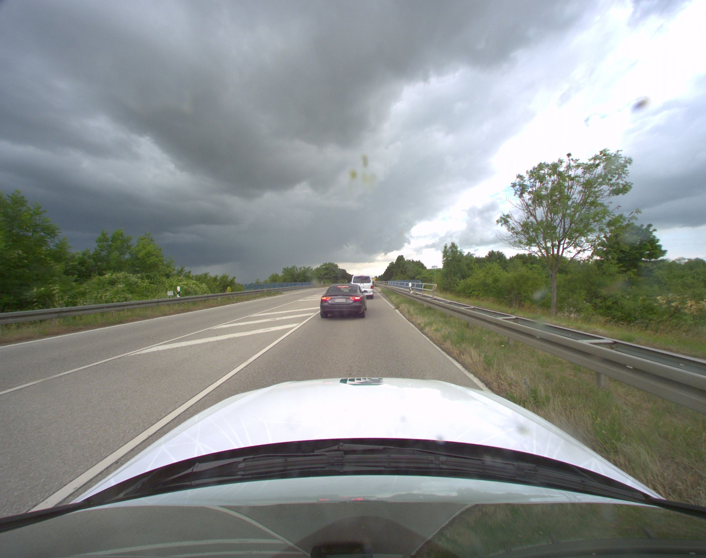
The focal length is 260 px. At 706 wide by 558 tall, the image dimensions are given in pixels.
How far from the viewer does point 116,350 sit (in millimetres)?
6112

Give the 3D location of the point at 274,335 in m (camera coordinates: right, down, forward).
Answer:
(-2.35, 1.61, 7.48)

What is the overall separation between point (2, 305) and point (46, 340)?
16.8ft

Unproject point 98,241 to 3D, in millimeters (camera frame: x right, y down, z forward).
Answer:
(-16828, -2270, 17116)

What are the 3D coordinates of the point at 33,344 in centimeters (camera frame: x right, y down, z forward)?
(-831, 170, 676)

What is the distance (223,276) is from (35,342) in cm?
1965

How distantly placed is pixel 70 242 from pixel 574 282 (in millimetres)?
21486

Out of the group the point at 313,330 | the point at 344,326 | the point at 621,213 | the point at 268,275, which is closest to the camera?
the point at 313,330

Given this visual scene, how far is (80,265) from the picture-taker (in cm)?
1640

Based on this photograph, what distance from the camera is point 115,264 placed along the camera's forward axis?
16894mm

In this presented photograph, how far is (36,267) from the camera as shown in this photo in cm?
1066

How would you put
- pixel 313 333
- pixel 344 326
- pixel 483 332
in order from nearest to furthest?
pixel 483 332, pixel 313 333, pixel 344 326

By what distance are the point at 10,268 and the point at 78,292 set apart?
2643mm

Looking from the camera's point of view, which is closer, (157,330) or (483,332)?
(483,332)

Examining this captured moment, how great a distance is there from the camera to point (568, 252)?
416 inches

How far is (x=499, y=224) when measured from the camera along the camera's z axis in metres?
12.7

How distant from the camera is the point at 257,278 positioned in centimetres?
5624

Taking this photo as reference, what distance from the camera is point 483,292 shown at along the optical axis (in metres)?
18.4

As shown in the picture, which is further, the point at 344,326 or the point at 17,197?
the point at 17,197

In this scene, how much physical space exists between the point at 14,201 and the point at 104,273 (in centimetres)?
902

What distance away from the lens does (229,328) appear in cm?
873

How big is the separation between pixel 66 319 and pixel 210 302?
332 inches

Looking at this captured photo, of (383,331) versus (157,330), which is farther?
(157,330)
